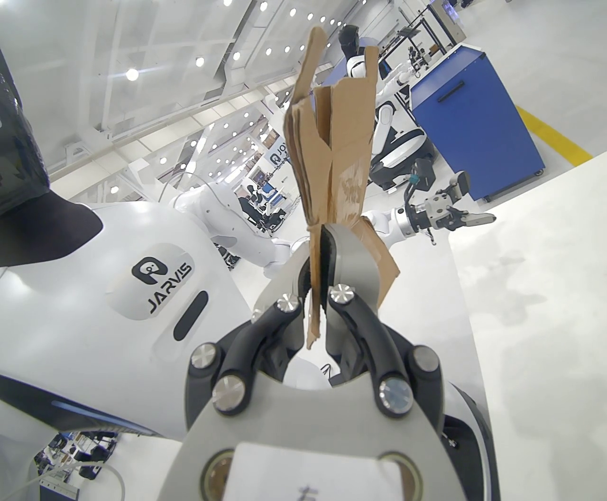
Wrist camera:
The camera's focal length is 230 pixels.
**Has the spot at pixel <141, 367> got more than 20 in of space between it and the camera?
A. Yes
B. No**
B

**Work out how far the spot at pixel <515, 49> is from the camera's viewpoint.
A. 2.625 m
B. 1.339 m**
A

